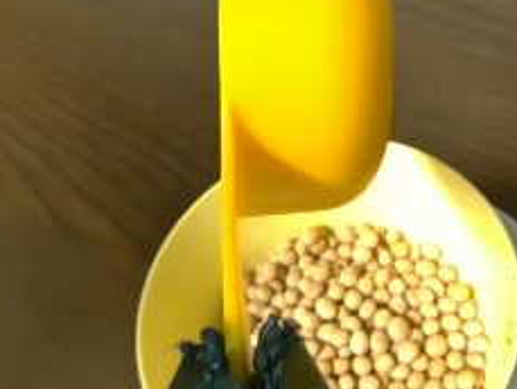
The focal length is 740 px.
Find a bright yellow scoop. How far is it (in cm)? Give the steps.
Position in the image: (305, 5)
Edges: (222, 135), (387, 135)
Size in the image = 387 - 222 = 165 px
Real size: about 2.5 cm
Depth = focal length * real size / size in the image = 740 * 2.5 / 165 = 11.2 cm
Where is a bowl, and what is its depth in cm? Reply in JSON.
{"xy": [421, 200], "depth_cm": 24.7}
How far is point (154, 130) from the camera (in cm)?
41.3
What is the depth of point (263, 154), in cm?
10.9
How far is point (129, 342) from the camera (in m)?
0.335
